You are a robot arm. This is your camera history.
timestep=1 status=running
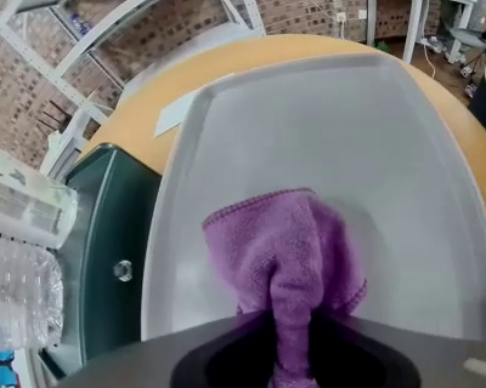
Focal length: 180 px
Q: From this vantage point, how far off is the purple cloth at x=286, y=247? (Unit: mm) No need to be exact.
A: about 88 mm
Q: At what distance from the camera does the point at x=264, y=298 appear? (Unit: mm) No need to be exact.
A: about 86 mm
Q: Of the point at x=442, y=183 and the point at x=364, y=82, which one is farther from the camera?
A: the point at x=364, y=82
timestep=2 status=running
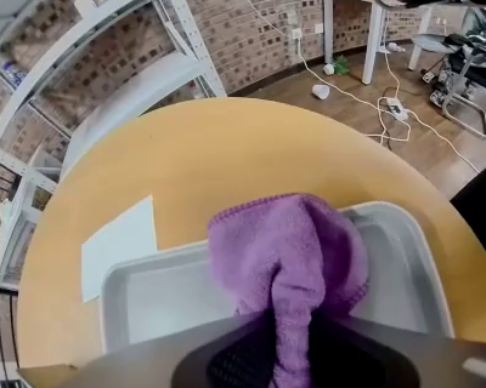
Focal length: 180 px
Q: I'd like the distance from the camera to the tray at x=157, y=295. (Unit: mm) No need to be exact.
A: about 135 mm
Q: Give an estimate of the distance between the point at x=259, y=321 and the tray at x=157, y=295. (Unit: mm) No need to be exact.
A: about 101 mm
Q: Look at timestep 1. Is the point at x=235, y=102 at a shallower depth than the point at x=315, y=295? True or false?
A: false
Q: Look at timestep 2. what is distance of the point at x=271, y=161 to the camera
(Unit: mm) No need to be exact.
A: about 180 mm
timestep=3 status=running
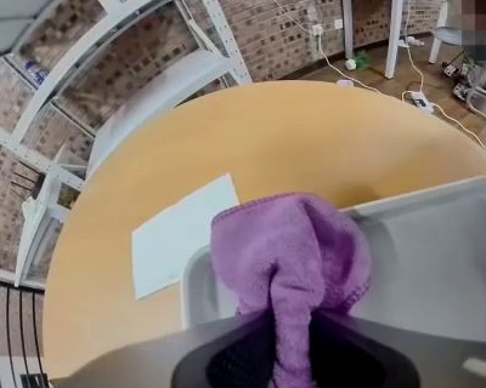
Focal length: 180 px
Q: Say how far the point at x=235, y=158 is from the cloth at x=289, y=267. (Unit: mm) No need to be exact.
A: about 148 mm
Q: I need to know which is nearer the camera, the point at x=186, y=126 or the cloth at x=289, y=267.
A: the cloth at x=289, y=267
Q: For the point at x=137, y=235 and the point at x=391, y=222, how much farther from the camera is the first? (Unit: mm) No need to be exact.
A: about 126 mm
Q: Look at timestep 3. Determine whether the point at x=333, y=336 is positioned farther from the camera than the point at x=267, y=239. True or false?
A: false
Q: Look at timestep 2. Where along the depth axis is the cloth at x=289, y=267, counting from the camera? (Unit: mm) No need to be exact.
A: about 85 mm
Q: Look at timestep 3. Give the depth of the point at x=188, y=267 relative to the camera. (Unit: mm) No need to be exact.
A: about 127 mm
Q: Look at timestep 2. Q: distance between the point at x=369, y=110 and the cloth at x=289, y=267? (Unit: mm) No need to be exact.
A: about 1480 mm
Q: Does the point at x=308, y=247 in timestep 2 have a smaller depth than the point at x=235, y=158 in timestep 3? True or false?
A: true
